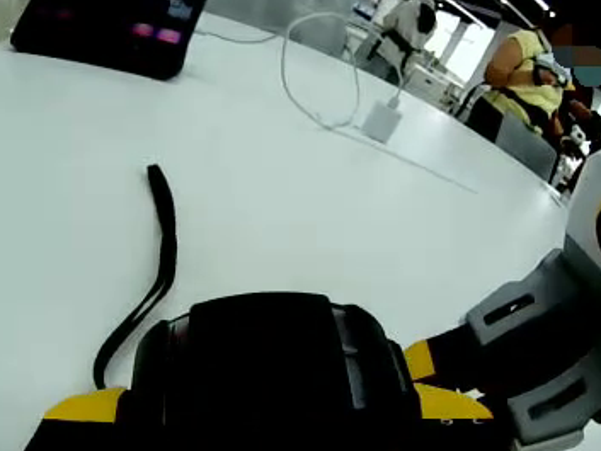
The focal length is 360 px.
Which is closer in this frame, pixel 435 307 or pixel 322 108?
pixel 435 307

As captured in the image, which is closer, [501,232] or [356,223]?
[356,223]

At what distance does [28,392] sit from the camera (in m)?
0.105

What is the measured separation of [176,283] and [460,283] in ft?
0.835

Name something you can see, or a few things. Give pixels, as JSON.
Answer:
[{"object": "white cable", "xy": [332, 92]}, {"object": "person", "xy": [537, 68]}]

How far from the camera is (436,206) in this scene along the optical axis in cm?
42.8

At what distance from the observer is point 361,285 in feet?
0.822

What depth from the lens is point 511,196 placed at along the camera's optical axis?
69.9 cm

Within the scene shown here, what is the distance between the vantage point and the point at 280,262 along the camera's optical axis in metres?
0.232

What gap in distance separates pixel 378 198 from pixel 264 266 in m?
0.186

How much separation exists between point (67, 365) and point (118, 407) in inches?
2.88

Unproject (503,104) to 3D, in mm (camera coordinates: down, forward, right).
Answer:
(-505, 1284, 861)

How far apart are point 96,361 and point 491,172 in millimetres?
862

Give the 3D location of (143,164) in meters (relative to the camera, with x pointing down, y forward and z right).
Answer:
(-0.046, 0.248, -0.117)

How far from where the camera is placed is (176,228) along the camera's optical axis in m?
0.216

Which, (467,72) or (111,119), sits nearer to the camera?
(111,119)

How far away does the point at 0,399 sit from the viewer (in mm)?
95

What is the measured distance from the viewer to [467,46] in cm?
519.2
